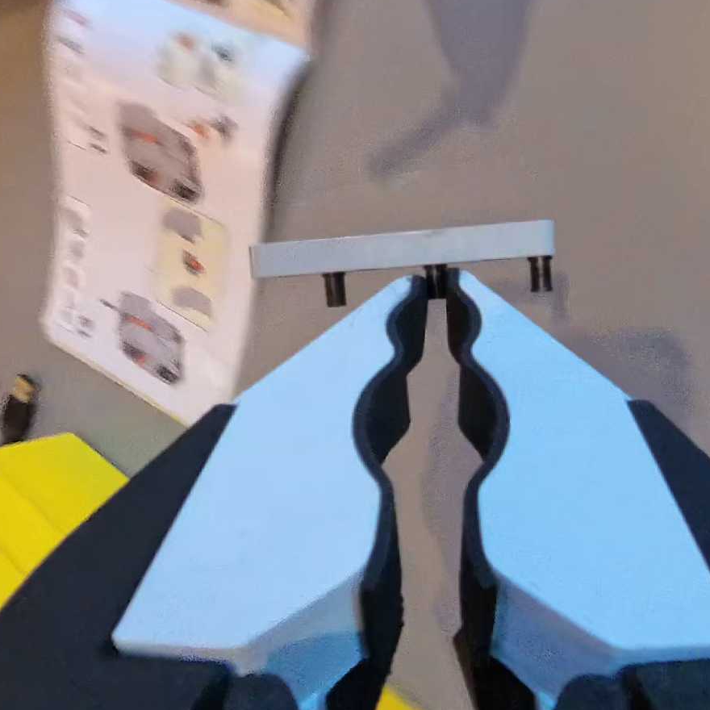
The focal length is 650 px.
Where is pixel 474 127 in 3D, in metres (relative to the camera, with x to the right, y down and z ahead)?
(0.043, -0.080, 0.221)

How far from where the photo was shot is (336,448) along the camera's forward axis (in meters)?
0.089

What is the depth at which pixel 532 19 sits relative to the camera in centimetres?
20.3

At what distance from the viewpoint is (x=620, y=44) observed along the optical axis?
18.9 centimetres

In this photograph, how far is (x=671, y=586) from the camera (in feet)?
0.216

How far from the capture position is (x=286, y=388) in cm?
10.2

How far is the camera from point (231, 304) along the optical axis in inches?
11.66

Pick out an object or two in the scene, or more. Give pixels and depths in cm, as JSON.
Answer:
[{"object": "grey beam", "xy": [401, 248], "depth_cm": 14.7}]

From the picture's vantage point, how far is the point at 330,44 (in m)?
0.247

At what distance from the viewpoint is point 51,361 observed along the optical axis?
38.2cm
